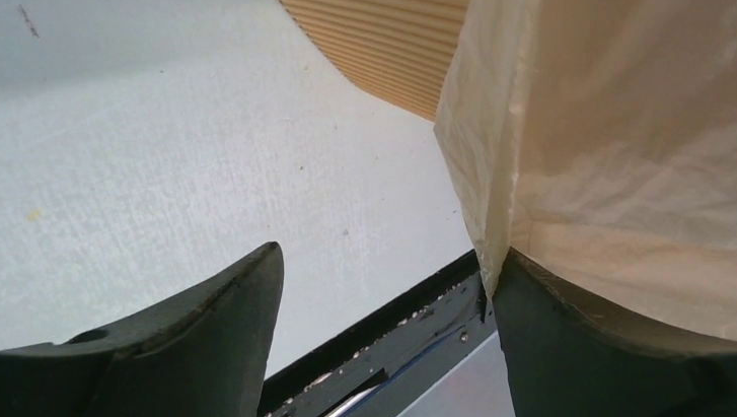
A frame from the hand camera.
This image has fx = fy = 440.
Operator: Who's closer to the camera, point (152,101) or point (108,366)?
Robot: Point (108,366).
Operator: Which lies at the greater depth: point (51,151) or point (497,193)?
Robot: Point (51,151).
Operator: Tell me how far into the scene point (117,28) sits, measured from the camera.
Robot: 174 millimeters.
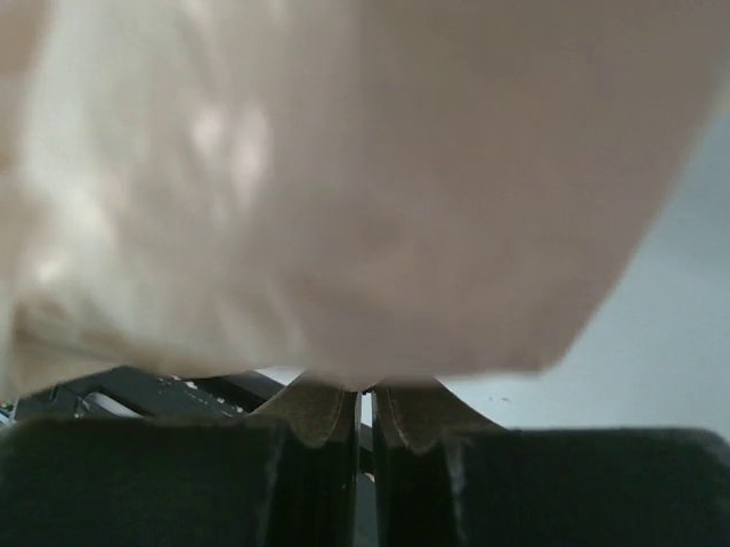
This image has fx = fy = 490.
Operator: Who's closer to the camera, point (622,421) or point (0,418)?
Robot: Point (622,421).
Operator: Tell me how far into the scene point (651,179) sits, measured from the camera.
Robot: 265 millimeters.
